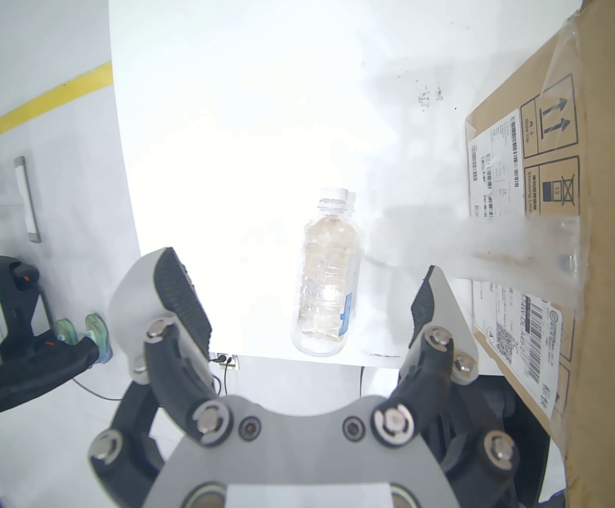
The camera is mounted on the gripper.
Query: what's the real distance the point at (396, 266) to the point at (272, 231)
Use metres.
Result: roughly 0.159 m
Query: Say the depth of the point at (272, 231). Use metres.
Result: Around 0.317 m.
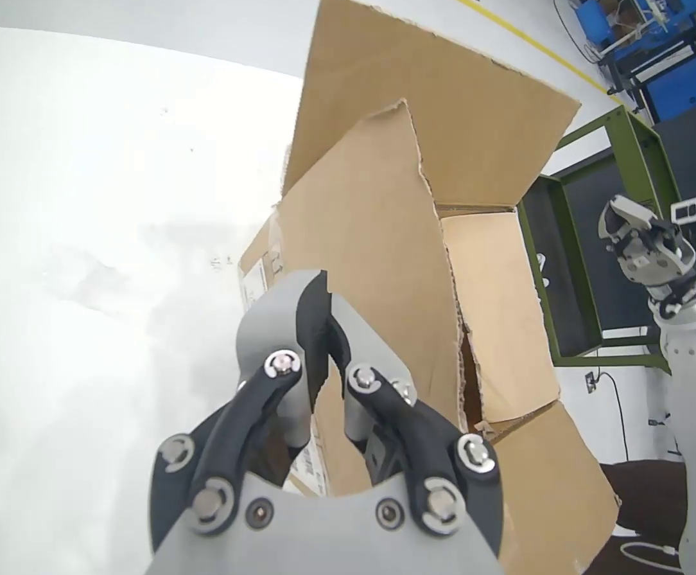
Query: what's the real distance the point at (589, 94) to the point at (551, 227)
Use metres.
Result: roughly 3.227 m
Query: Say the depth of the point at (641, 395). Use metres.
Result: Around 2.354 m.
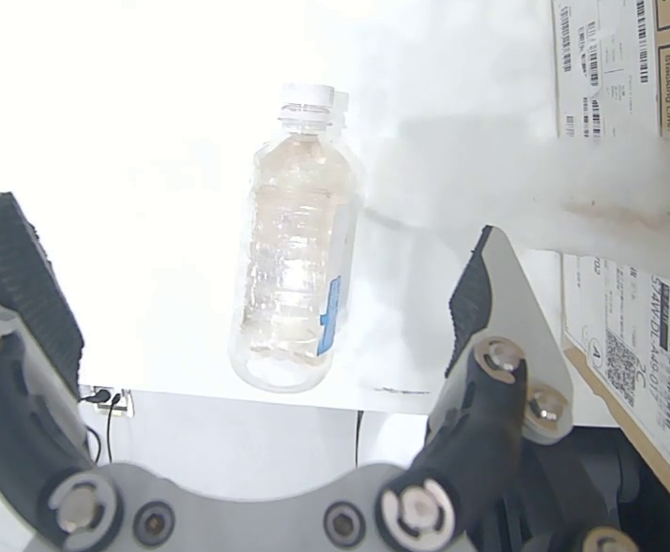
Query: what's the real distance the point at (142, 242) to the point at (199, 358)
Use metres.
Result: roughly 0.100 m
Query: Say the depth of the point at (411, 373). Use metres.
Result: Around 0.336 m.
